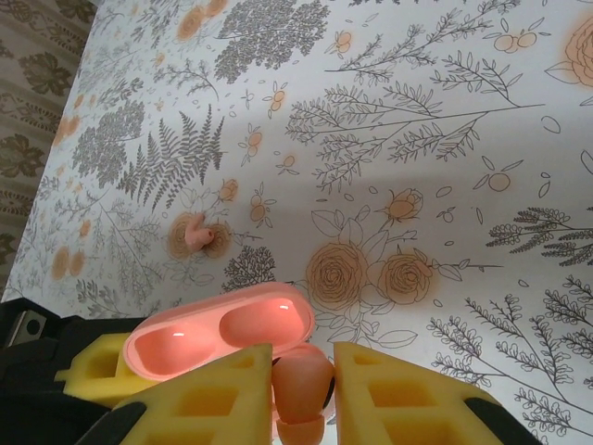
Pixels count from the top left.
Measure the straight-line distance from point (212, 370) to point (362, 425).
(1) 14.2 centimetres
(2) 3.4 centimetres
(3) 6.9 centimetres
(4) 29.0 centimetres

(2) 3.4 centimetres

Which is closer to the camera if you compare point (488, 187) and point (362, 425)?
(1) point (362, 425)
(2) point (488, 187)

(1) point (362, 425)

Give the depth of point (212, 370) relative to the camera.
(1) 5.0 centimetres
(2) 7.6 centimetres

(2) 7.6 centimetres

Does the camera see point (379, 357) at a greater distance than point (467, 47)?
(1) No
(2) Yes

(1) No

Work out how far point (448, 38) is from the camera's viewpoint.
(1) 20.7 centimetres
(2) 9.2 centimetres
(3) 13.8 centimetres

(1) 20.7 centimetres

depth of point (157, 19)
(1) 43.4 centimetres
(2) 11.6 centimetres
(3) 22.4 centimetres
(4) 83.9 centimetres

(1) 43.4 centimetres

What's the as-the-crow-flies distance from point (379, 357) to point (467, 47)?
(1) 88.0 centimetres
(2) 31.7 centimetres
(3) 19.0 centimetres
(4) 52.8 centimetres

(3) 19.0 centimetres

